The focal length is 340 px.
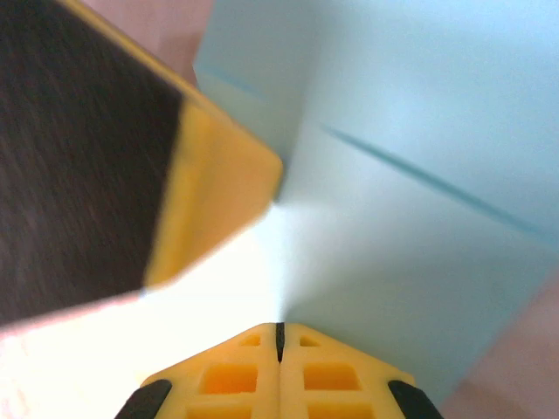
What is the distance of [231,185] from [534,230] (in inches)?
2.27

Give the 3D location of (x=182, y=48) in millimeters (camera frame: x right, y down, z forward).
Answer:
(-29, -49, 101)

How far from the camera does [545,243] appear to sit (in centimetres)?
6.2

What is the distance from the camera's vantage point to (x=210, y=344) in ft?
0.37

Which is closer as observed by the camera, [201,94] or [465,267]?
[465,267]

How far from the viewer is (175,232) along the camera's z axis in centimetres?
6.0

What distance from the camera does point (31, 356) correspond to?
0.642ft

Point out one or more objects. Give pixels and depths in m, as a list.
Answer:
- paper [419,175]: 0.072 m

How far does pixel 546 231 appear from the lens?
0.203 feet

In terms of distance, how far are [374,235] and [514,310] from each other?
0.101ft

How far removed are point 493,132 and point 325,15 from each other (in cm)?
4.4

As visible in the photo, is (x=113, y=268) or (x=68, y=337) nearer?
(x=113, y=268)

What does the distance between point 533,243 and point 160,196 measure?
0.222 feet

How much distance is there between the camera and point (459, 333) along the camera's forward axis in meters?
0.07

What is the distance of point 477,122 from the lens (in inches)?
2.56

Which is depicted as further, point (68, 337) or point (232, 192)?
point (68, 337)

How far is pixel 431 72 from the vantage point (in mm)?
68

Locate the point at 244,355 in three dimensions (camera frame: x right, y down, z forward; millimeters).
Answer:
(-7, 30, 73)
